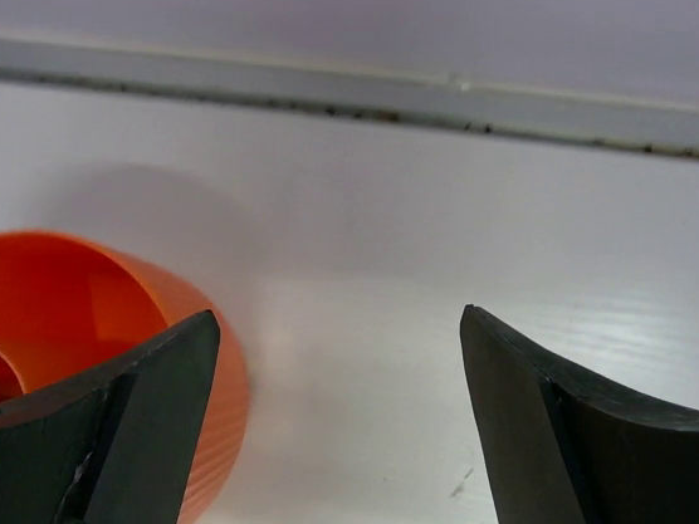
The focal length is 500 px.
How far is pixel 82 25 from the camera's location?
317mm

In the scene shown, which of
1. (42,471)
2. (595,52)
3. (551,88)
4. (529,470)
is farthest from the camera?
(551,88)

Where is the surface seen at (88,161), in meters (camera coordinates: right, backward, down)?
(-0.166, -0.315, -0.064)

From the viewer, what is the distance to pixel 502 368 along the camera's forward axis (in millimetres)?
109

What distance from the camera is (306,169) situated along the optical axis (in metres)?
0.30

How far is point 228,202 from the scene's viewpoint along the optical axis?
29.9 cm

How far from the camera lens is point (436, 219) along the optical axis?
0.931 feet

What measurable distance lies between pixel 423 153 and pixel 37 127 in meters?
0.25

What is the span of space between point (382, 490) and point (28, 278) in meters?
0.20

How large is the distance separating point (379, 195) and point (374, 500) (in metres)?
0.17

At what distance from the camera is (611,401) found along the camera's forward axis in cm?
7.7

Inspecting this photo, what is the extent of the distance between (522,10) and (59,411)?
0.25m

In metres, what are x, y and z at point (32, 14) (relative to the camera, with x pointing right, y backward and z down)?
(-0.202, -0.314, -0.158)

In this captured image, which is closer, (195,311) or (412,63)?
(195,311)

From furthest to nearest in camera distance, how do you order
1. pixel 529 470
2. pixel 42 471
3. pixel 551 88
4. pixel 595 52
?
1. pixel 551 88
2. pixel 595 52
3. pixel 529 470
4. pixel 42 471

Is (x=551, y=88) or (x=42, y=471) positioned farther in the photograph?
(x=551, y=88)

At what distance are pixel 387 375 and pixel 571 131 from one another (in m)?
0.18

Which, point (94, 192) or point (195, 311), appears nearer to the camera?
point (195, 311)

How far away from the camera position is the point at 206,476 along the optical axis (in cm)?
19.5

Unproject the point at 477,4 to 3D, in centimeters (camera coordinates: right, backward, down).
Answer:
(6.3, -23.9, -12.6)

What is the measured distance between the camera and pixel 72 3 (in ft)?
0.97

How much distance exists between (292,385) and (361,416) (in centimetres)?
4.1

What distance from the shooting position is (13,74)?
34.3cm
